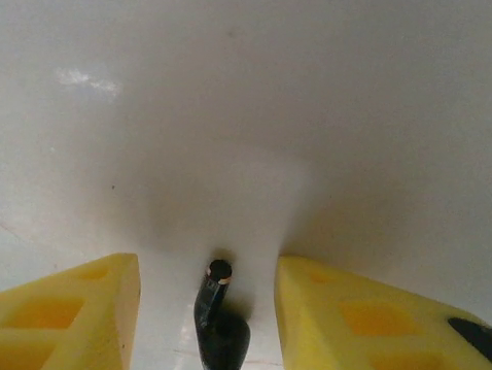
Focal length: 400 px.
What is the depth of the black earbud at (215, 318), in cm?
10.4
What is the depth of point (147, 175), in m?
0.084
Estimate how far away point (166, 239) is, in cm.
9.4
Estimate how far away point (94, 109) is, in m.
0.077
